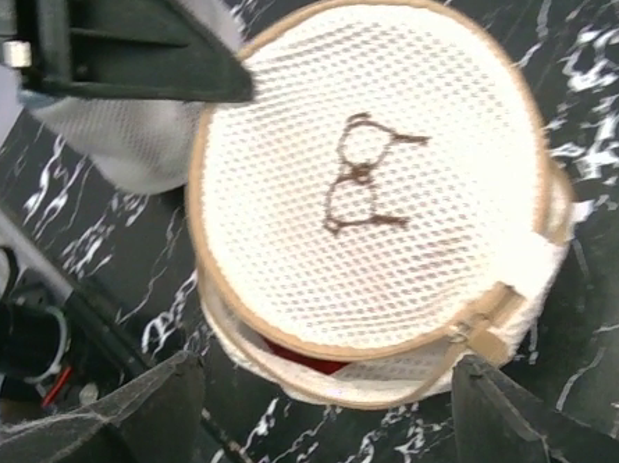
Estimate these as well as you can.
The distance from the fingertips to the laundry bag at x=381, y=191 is 124 mm.
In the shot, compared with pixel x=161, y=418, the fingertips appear higher.
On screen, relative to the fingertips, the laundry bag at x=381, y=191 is higher.
